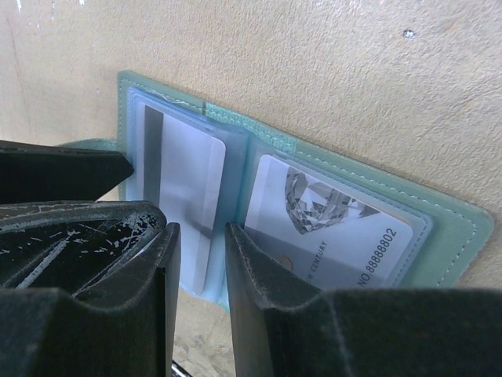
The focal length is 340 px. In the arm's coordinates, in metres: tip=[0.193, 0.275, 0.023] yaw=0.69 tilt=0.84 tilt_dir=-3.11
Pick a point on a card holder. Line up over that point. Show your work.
Card holder: pixel (449, 231)
Spot straight below the gripper: (210, 224)
Offset right in the picture ≈ 0.085 m
Offset up in the picture ≈ 0.024 m, after correcting for the viewing angle (in raw pixels, the point is below the landing spot)
Picture right, in the arm's axes = (cos(yaw), sin(yaw)) = (cos(0.69), sin(0.69)) = (0.771, 0.637)
Picture up, in the arm's axes = (-sin(yaw), cos(yaw)) = (-0.637, 0.771)
Move = offset right × picture right + offset up × picture up = 0.085 × (0.771, 0.637) + 0.024 × (-0.637, 0.771) = (0.050, 0.073) m
Goal = tip + move = (0.193, 0.275) + (0.050, 0.073) = (0.243, 0.348) m
Distance to move = √(0.050² + 0.073²) = 0.088 m
Lined up before the move (within 0.02 m)? 0.088 ≥ 0.02, so no
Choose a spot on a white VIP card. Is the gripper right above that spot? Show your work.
White VIP card: pixel (336, 235)
Spot straight below the gripper: (210, 224)
Offset right in the picture ≈ 0.054 m
Offset up in the picture ≈ 0.014 m, after correcting for the viewing angle (in raw pixels, the point is below the landing spot)
Picture right, in the arm's axes = (cos(yaw), sin(yaw)) = (cos(0.69), sin(0.69)) = (0.771, 0.637)
Picture up, in the arm's axes = (-sin(yaw), cos(yaw)) = (-0.637, 0.771)
Move = offset right × picture right + offset up × picture up = 0.054 × (0.771, 0.637) + 0.014 × (-0.637, 0.771) = (0.033, 0.045) m
Goal = tip + move = (0.193, 0.275) + (0.033, 0.045) = (0.226, 0.320) m
Distance to move = √(0.033² + 0.045²) = 0.056 m
Lined up (within 0.02 m)? 0.056 ≥ 0.02, so no
